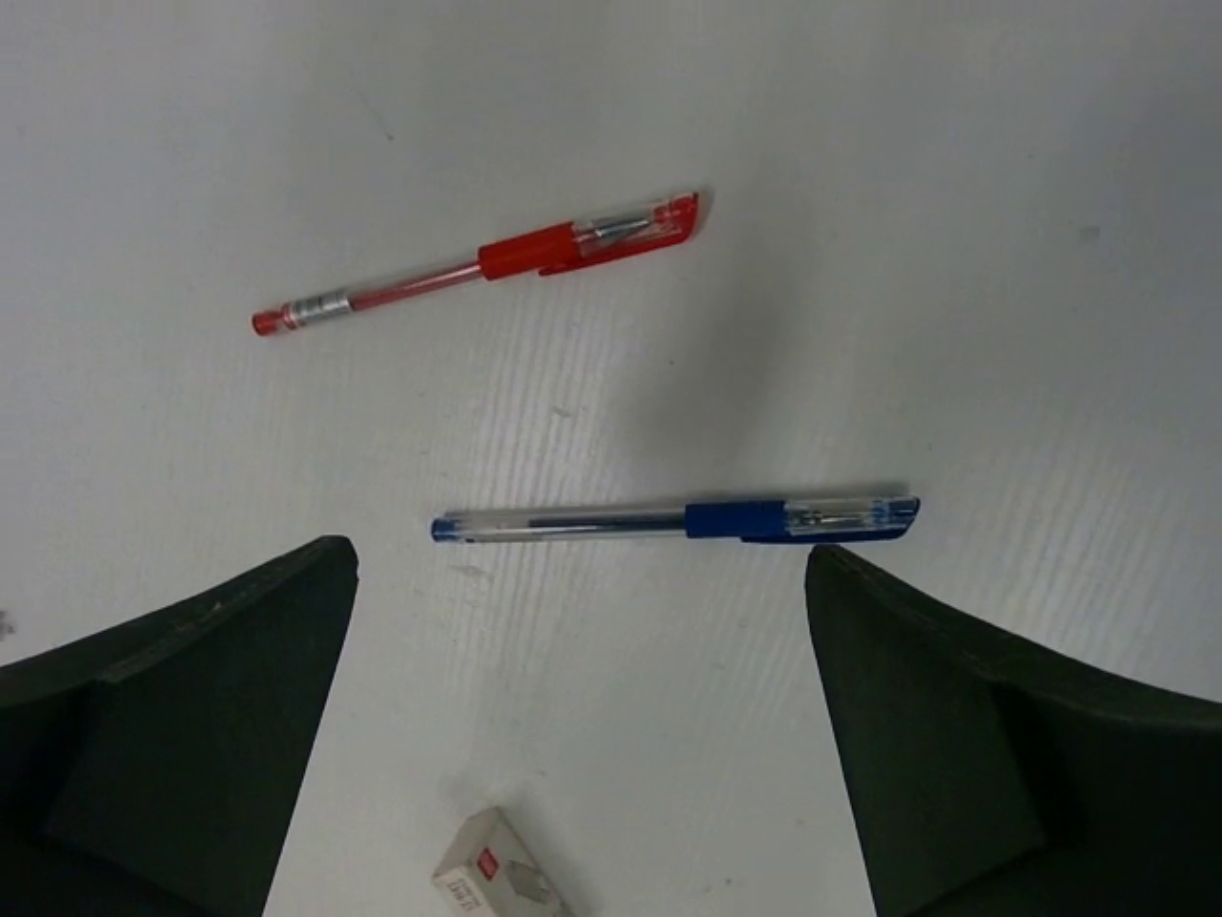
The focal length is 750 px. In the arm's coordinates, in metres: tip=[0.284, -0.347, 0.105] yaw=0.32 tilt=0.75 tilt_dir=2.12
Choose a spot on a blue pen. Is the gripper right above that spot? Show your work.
Blue pen: pixel (678, 522)
Going straight down, the gripper lands at: (642, 486)
Offset right in the picture ~ 0.011 m
Offset up in the picture ~ -0.010 m
Picture right, in the arm's axes = (cos(yaw), sin(yaw)) = (cos(0.32), sin(0.32)) = (0.949, 0.315)
Picture up, in the arm's axes = (-sin(yaw), cos(yaw)) = (-0.315, 0.949)
Move = offset right * picture right + offset up * picture up = 0.011 * (0.949, 0.315) + (-0.010) * (-0.315, 0.949) = (0.014, -0.006) m
New position = tip + move = (0.284, -0.347) + (0.014, -0.006) = (0.298, -0.353) m
Length of the move = sqrt(0.014**2 + (-0.006)**2) = 0.015 m
Lined up (within 0.02 m)? 0.015 < 0.02, so yes
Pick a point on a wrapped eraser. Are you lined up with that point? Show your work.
Wrapped eraser: pixel (493, 889)
Going straight down, the gripper lands at: (642, 486)
Offset right in the picture ~ -0.047 m
Offset up in the picture ~ -0.135 m
Picture right, in the arm's axes = (cos(yaw), sin(yaw)) = (cos(0.32), sin(0.32)) = (0.949, 0.315)
Picture up, in the arm's axes = (-sin(yaw), cos(yaw)) = (-0.315, 0.949)
Move = offset right * picture right + offset up * picture up = -0.047 * (0.949, 0.315) + (-0.135) * (-0.315, 0.949) = (-0.002, -0.143) m
New position = tip + move = (0.284, -0.347) + (-0.002, -0.143) = (0.282, -0.490) m
Length of the move = sqrt((-0.002)**2 + (-0.143)**2) = 0.143 m
Lined up (within 0.02 m)? 0.143 >= 0.02, so no
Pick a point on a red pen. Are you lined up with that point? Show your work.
Red pen: pixel (480, 258)
Going straight down, the gripper lands at: (642, 486)
Offset right in the picture ~ -0.047 m
Offset up in the picture ~ 0.067 m
Picture right, in the arm's axes = (cos(yaw), sin(yaw)) = (cos(0.32), sin(0.32)) = (0.949, 0.315)
Picture up, in the arm's axes = (-sin(yaw), cos(yaw)) = (-0.315, 0.949)
Move = offset right * picture right + offset up * picture up = -0.047 * (0.949, 0.315) + 0.067 * (-0.315, 0.949) = (-0.066, 0.049) m
New position = tip + move = (0.284, -0.347) + (-0.066, 0.049) = (0.218, -0.298) m
Length of the move = sqrt((-0.066)**2 + 0.049**2) = 0.082 m
Lined up (within 0.02 m)? 0.082 >= 0.02, so no
